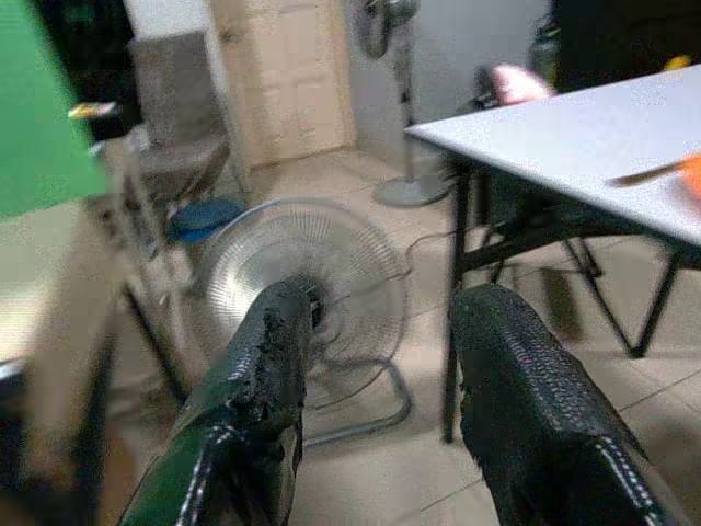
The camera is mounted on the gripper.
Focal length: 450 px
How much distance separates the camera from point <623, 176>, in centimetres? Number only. 41.0
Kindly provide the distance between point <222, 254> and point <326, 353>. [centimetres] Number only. 28.7
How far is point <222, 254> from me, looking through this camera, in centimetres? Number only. 88.3
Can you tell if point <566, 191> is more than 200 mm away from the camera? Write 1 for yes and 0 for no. 1
